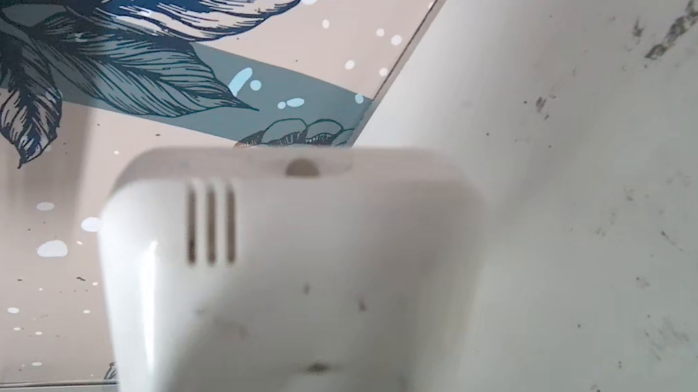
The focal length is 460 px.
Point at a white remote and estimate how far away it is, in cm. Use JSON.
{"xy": [291, 306], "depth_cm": 6.2}
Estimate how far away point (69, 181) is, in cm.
45.8
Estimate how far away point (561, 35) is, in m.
0.245
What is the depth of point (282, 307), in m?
0.062
